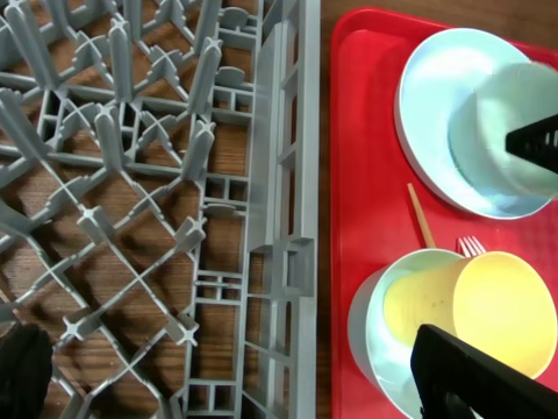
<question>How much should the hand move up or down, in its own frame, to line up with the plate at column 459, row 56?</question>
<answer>4.7cm up</answer>
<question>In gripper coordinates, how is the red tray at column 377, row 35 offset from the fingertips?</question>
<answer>13.8cm to the right, then 6.5cm up, then 32.3cm forward</answer>
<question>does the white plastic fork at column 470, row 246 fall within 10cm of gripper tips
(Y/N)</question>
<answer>N</answer>
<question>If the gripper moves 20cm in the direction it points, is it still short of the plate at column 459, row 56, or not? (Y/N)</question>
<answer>Y</answer>
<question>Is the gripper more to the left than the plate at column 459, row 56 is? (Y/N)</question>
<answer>Y</answer>
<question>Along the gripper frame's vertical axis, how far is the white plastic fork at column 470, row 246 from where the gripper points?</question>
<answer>10.1cm down</answer>
